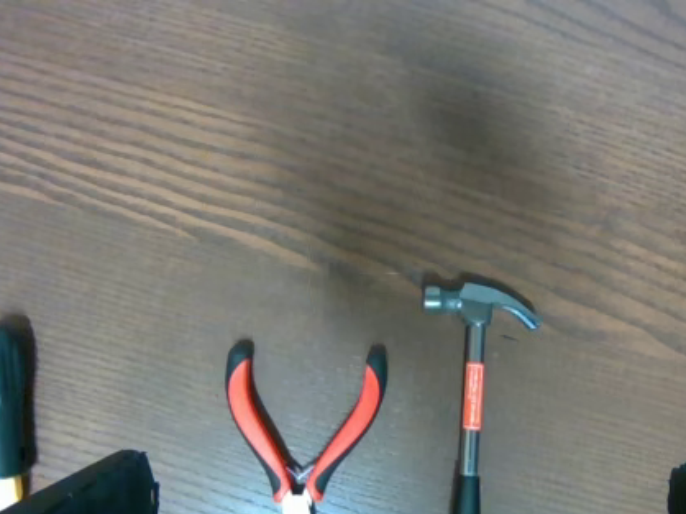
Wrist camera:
- To get the black-and-red handle out of the picture by the shortest sideways route, do I slide it left or right?
- Right
- Suppose the picture is shown in a mirror. Does the black-and-red handle then appear on the right?
- No
